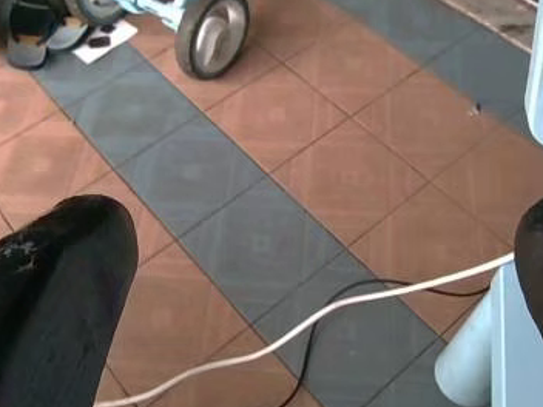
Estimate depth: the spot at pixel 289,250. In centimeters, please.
Looks like 99.0cm.
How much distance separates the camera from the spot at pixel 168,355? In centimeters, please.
Roughly 91.7cm from the viewpoint.
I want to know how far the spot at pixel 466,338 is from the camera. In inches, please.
30.3in.
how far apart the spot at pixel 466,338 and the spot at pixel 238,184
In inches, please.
~18.1in
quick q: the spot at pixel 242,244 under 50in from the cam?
Yes.
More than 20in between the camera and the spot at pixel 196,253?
Yes.
